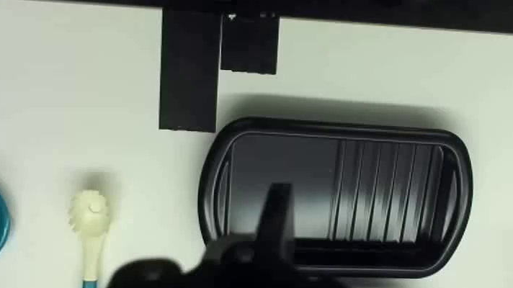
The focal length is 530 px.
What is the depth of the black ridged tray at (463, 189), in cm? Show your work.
Real span ≈ 25.7 cm
Edges: (197, 189), (471, 208)
Span in pixels = √((471 − 197)² + (208 − 189)²) = 275 px
Distance = focal length × real span ÷ span in pixels = 530 × 25.7 ÷ 275 = 49.5 cm
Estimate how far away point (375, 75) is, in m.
0.50
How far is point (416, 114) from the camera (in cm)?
51.3
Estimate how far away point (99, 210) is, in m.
0.47
